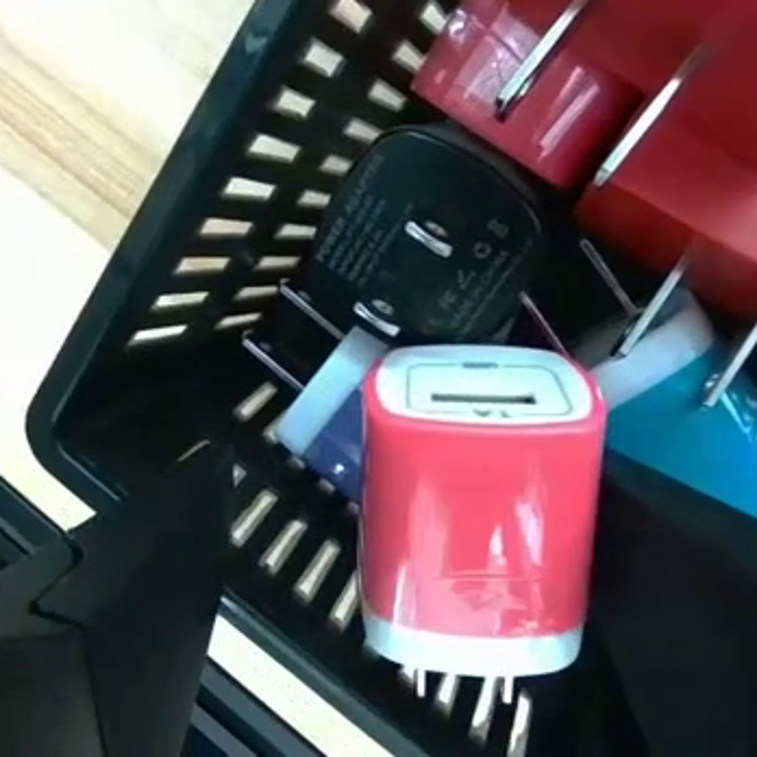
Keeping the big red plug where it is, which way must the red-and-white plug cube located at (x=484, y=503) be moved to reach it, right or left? Right
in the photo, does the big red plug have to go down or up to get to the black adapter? Down
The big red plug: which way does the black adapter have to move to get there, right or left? Right
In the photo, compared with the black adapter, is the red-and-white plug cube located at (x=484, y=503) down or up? Down
